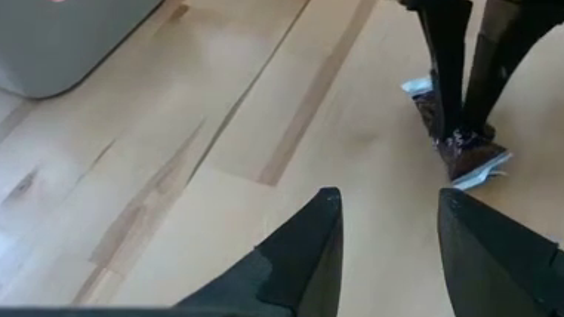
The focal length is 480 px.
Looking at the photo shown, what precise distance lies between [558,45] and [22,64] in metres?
0.305

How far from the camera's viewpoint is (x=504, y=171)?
0.726 feet

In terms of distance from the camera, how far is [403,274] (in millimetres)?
204

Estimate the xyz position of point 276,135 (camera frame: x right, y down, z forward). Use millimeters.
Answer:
(-2, -13, 260)

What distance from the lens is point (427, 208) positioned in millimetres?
219

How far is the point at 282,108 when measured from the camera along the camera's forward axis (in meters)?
0.269

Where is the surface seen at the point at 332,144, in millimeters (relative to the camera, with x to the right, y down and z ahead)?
(27, -7, 250)

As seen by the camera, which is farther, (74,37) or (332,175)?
(74,37)

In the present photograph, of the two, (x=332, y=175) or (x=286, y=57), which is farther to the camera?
(x=286, y=57)

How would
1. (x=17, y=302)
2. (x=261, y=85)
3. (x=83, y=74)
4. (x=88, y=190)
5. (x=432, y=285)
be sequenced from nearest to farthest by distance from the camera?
(x=432, y=285) < (x=17, y=302) < (x=88, y=190) < (x=261, y=85) < (x=83, y=74)

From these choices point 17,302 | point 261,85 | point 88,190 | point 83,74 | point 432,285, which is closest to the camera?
point 432,285

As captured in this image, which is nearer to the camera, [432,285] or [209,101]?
[432,285]

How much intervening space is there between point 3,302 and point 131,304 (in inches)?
2.34

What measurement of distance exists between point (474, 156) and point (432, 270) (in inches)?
2.32

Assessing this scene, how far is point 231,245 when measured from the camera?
22.8 cm

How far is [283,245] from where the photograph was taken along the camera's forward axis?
0.254ft

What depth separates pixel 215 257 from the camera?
227 mm

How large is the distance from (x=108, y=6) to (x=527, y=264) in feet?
0.972

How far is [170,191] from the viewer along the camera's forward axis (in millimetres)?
252

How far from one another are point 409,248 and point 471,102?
7.8cm

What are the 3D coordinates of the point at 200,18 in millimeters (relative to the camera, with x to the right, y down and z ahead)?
(-54, -95, 328)

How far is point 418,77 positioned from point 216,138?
0.117 meters

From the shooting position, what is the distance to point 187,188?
25.1 centimetres
